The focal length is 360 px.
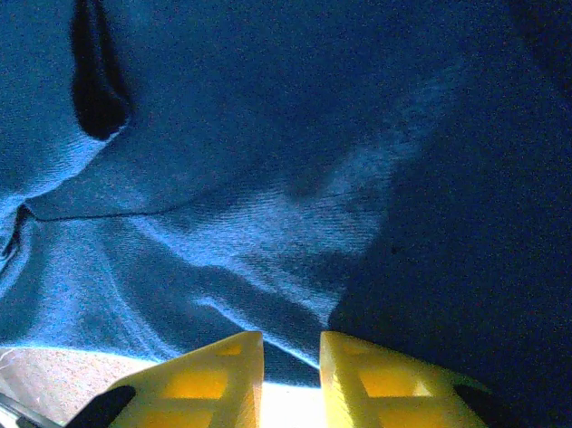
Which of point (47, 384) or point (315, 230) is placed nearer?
point (315, 230)

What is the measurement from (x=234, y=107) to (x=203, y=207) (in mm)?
31

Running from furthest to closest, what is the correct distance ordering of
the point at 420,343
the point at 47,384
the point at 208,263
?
1. the point at 47,384
2. the point at 208,263
3. the point at 420,343

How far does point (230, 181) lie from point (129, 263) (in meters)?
0.07

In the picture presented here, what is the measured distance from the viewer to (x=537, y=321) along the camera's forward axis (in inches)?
2.69

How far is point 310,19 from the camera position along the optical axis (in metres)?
0.07

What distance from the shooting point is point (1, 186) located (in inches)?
4.86

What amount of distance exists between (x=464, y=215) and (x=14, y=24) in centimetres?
11.9

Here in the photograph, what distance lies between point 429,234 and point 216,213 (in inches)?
2.15

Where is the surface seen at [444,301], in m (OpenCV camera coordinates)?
(0.035, 0.019, 0.077)

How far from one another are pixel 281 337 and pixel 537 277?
6.6 cm

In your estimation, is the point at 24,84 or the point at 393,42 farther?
the point at 24,84

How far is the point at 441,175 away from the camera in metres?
0.07

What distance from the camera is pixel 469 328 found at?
0.08 m

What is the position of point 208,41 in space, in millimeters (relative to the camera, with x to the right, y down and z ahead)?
(-17, -37, 76)

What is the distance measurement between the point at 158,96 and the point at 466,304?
0.286ft

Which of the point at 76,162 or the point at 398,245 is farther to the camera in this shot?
the point at 76,162

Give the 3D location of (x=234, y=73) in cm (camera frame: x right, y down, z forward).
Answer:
(-1.1, -3.0, 7.7)

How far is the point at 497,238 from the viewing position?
6.6 centimetres

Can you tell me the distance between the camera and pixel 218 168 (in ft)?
0.30

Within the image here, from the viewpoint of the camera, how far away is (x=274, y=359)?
111 mm

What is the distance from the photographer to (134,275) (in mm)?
135

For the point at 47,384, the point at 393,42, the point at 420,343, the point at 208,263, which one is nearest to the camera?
the point at 393,42
